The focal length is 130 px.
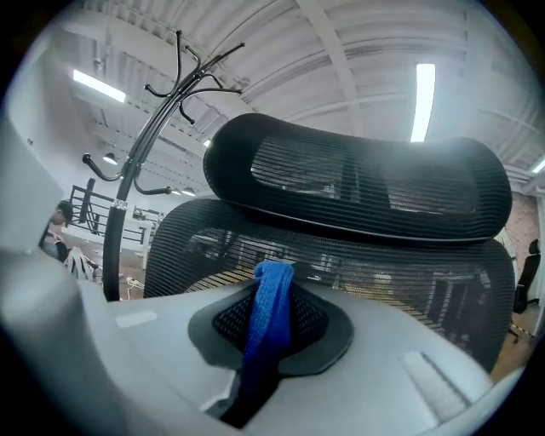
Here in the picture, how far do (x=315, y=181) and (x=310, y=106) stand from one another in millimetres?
2365

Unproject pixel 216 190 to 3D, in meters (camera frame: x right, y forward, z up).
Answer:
(-0.067, 0.143, 0.030)

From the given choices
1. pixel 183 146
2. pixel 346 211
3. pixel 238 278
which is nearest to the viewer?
pixel 346 211

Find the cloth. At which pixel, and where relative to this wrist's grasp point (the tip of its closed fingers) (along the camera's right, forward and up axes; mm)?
(271,311), offset (5, -29, -13)

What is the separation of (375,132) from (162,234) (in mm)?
2923

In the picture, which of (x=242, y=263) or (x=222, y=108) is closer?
(x=242, y=263)

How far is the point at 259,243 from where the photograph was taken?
0.141 m

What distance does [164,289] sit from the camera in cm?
13.3

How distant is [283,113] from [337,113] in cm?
91.3

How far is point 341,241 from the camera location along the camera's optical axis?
0.119 meters

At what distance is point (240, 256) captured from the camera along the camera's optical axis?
14.3cm

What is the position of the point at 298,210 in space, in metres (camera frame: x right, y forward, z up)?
(0.025, 0.129, 0.005)

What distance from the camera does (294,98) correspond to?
1.585 metres

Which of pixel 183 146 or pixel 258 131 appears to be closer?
pixel 258 131

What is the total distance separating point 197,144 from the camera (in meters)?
3.013

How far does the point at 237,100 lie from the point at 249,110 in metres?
0.289

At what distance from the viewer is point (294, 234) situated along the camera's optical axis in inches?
5.27

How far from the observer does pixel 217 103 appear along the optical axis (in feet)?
4.868

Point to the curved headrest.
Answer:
(358,183)
